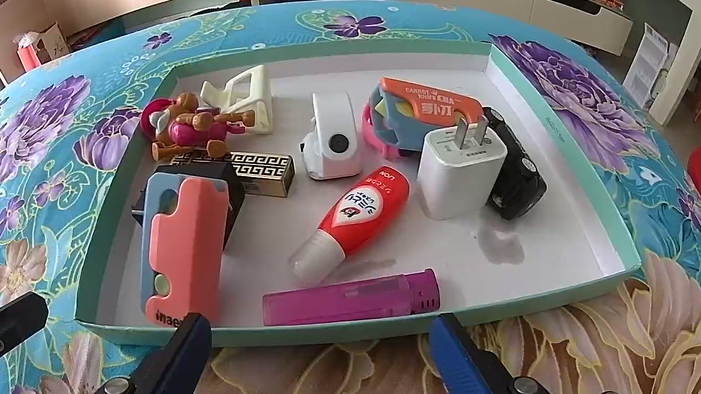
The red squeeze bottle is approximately 0.9in in width.
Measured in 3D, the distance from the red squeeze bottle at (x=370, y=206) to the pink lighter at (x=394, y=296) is 1.8in.
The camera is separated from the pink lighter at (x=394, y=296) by 5.7in.
